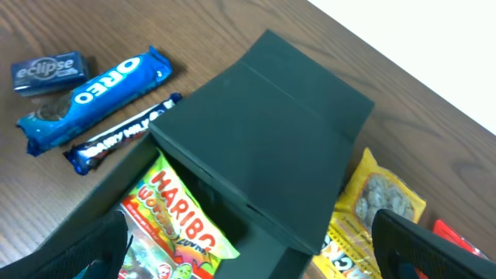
Operator: Is the gap between the fingertips and the blue Oreo packet seen at (52, 125) smaller than 11 centimetres?
a. No
b. Yes
Robot: a.
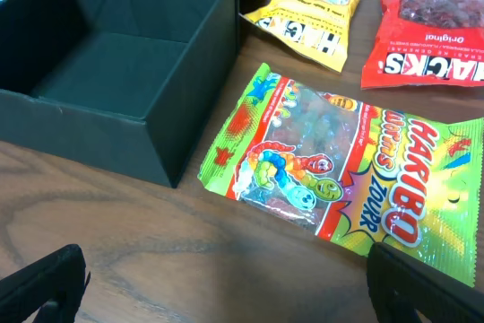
Operator: Is the gap between the fingertips and the Haribo bag seen at (362, 170) smaller than 9.1 centimetres?
a. No
b. Yes
Robot: a.
